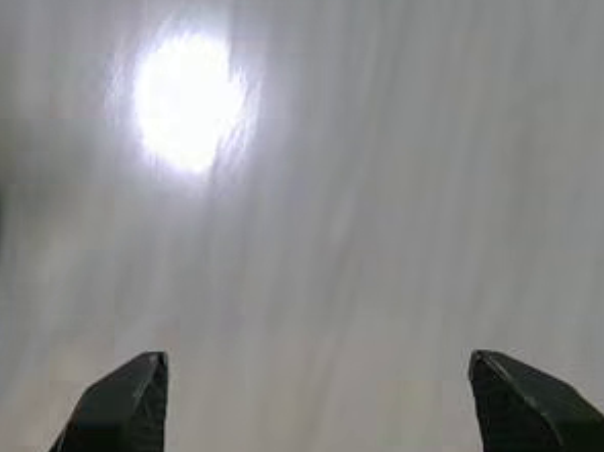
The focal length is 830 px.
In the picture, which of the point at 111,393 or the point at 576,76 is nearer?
the point at 111,393

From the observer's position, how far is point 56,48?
1.974 ft

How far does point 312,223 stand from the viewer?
66.8 cm

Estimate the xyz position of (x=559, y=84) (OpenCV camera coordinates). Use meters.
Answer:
(0.209, -0.114, 0.700)

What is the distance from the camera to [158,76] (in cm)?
63.0

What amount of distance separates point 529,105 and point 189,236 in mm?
296

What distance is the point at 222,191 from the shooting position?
2.130 ft

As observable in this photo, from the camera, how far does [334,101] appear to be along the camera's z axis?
25.88 inches

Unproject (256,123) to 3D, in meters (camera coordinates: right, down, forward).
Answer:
(-0.036, -0.079, 0.647)

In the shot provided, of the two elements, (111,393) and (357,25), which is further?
(357,25)

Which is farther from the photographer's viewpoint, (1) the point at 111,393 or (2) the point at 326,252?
(2) the point at 326,252

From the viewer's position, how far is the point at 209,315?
0.66 m

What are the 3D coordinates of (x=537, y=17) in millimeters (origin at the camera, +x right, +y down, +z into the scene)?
(186, -166, 686)

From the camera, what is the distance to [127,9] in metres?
0.61

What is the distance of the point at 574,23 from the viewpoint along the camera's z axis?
69.6cm

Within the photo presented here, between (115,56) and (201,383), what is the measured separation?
267 mm

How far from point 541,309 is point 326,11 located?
0.31m

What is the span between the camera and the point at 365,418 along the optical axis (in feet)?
2.31

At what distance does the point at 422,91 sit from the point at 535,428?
59.9 centimetres

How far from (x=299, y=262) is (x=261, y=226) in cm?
4.4

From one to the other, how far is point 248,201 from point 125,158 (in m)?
0.10
